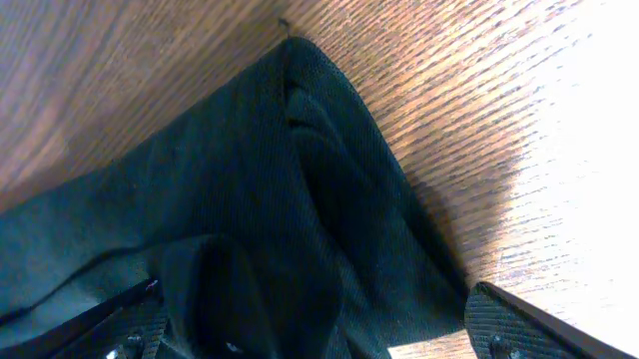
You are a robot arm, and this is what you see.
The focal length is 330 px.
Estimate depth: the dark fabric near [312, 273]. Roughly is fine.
~109mm

